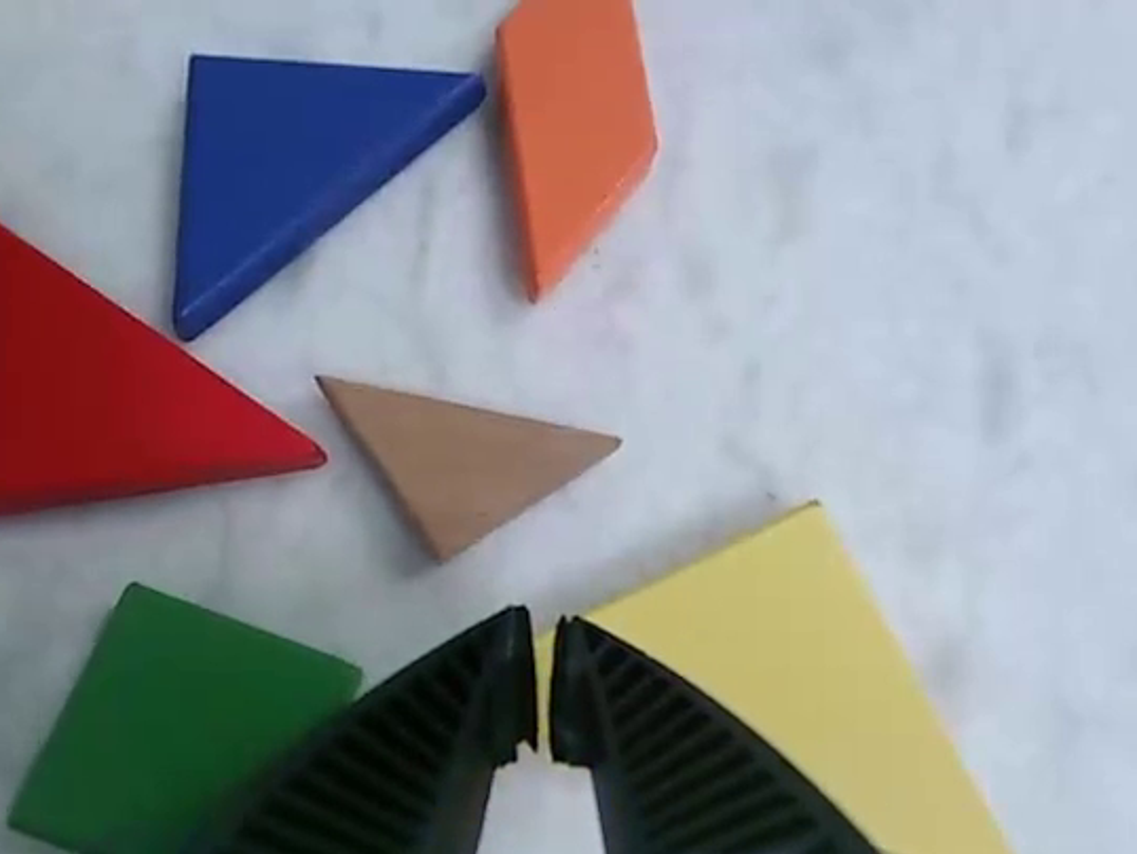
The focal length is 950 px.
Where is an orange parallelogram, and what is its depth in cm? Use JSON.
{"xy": [571, 140], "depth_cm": 15.8}
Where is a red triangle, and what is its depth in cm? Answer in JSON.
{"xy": [53, 383], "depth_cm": 14.0}
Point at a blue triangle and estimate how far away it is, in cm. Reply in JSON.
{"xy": [296, 170], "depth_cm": 15.3}
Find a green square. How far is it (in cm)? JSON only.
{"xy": [168, 728], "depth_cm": 13.0}
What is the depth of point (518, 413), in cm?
15.6
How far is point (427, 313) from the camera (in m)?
0.157
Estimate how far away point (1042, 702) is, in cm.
15.6
